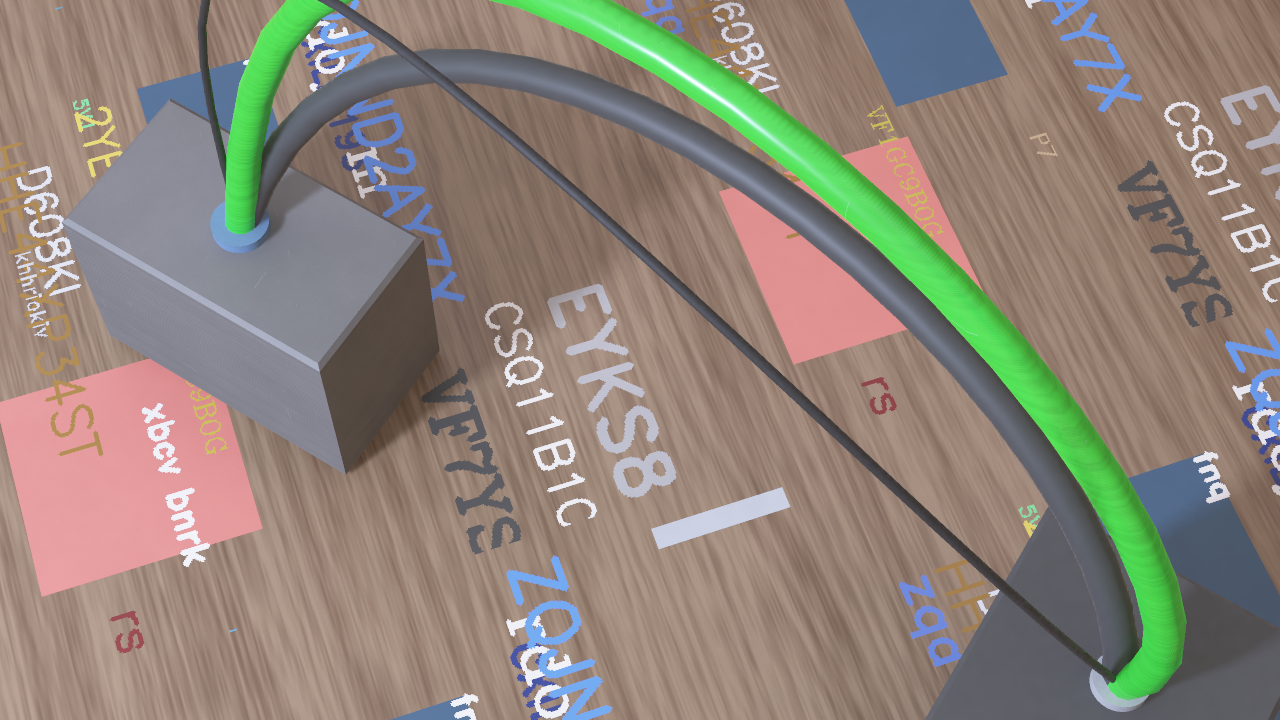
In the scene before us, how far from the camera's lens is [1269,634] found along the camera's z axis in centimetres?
74.5

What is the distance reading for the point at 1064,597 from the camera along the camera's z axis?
0.751 metres

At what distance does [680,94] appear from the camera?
1007 millimetres

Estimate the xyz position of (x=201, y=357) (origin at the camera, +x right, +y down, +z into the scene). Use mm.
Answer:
(-183, -1, 894)

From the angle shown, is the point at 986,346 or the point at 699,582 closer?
the point at 986,346

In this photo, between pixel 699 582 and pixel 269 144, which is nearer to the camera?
pixel 269 144

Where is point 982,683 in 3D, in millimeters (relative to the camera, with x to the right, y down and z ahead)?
(117, 111, 735)

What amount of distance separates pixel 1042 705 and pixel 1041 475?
94 millimetres

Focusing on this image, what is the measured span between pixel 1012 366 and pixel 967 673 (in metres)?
0.153

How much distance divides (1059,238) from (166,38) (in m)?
0.428

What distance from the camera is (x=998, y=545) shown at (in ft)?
2.961

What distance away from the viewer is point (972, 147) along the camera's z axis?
995 mm

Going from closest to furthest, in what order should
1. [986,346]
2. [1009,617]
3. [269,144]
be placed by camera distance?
[986,346] → [1009,617] → [269,144]

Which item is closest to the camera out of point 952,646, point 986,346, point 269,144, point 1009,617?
point 986,346

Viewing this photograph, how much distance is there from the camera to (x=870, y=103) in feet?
3.300

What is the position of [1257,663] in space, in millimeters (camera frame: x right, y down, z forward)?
(213, 105, 740)

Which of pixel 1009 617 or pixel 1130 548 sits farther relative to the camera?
pixel 1009 617

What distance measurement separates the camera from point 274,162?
0.821 m

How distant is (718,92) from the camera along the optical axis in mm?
627

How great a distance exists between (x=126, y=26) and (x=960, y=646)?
1.595 ft

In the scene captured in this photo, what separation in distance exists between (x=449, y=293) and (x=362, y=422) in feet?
0.283

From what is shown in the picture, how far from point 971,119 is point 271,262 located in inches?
13.62

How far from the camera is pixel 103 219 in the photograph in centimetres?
85.5
